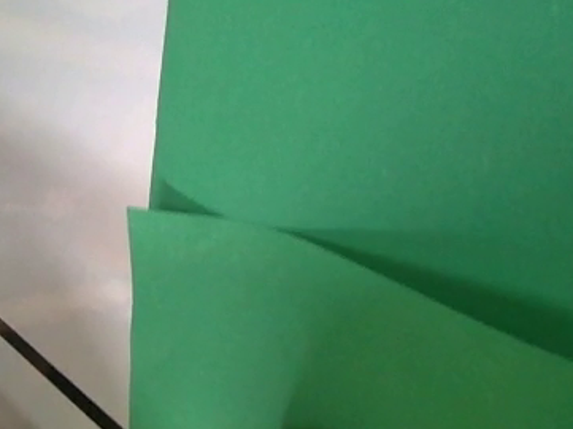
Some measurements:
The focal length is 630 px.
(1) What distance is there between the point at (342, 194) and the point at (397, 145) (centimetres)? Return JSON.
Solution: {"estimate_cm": 1.0}
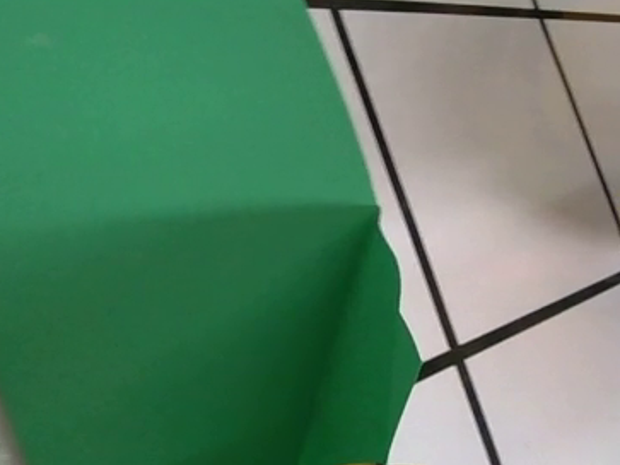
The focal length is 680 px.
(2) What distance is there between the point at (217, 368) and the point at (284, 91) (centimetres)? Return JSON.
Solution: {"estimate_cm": 6.9}
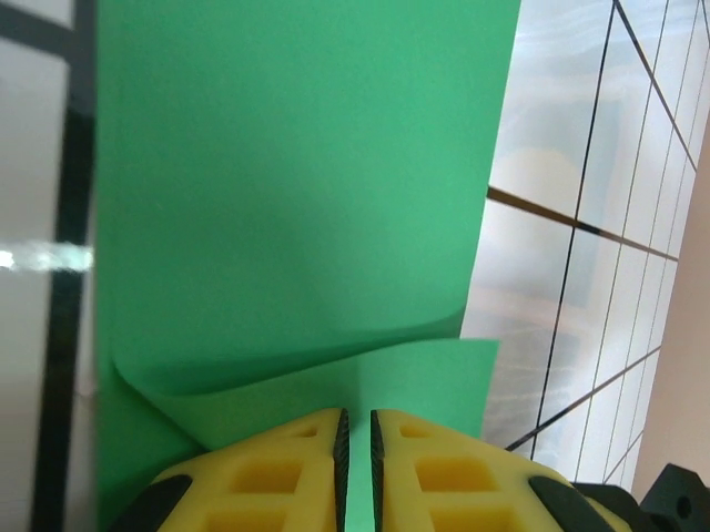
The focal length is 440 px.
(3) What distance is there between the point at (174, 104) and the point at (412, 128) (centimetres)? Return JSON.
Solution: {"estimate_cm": 5.7}
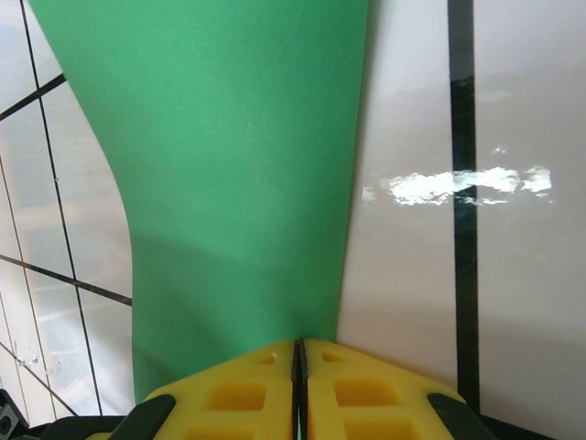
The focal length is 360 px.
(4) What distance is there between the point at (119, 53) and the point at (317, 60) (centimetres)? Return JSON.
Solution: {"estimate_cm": 6.9}
